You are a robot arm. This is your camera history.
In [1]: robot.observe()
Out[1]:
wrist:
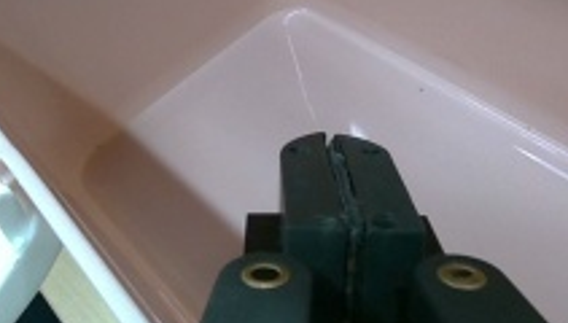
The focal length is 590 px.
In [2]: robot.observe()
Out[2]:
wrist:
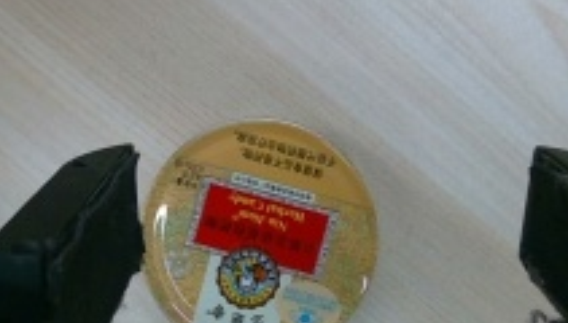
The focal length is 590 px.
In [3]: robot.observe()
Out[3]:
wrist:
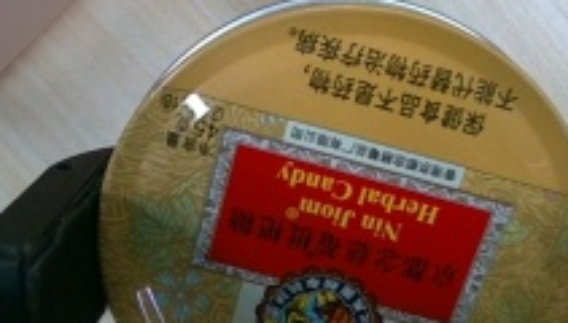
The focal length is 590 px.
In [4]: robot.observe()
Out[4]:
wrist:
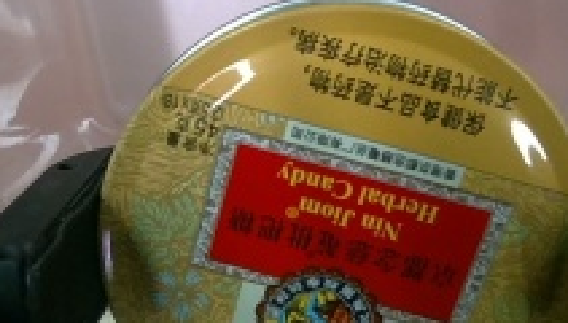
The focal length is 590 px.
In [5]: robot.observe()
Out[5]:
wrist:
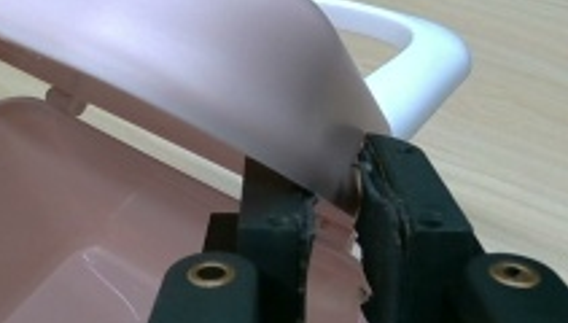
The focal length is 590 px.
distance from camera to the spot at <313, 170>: 0.088 metres.
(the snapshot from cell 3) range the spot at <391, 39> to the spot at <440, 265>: 0.028 metres.
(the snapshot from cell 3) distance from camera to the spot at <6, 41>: 0.169 metres.
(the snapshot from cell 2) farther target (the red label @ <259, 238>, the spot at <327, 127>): The spot at <327, 127>.
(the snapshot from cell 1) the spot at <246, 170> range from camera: 0.246 metres.
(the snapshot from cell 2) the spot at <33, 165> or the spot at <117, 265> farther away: The spot at <33, 165>.
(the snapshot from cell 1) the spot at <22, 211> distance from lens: 0.103 metres.
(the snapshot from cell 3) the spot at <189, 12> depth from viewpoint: 0.195 metres.
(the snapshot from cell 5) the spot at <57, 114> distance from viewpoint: 0.276 metres.
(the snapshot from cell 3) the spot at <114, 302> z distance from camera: 0.076 metres.
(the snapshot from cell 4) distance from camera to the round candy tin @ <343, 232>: 0.071 metres.
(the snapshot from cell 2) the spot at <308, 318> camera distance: 0.169 metres.
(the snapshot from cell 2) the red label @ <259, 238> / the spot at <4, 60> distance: 0.102 metres.
